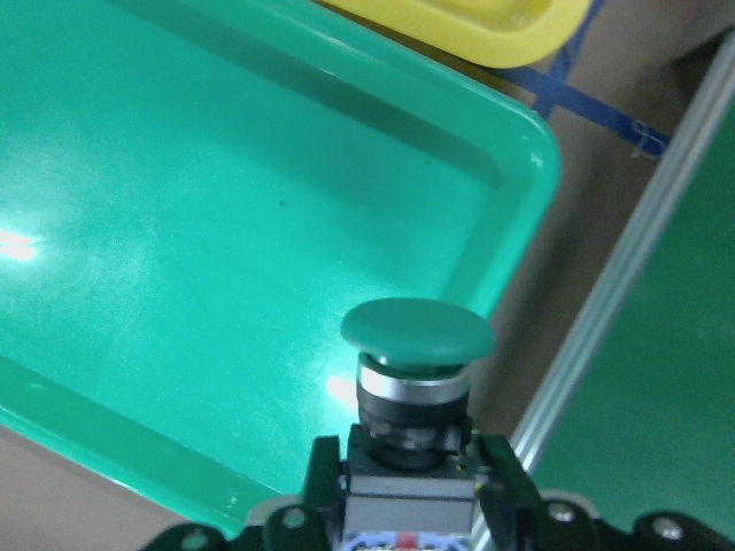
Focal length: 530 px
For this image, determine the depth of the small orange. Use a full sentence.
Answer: I can't find the small orange in this picture.
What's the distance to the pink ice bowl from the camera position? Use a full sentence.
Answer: I don't see the pink ice bowl anywhere in the frame.
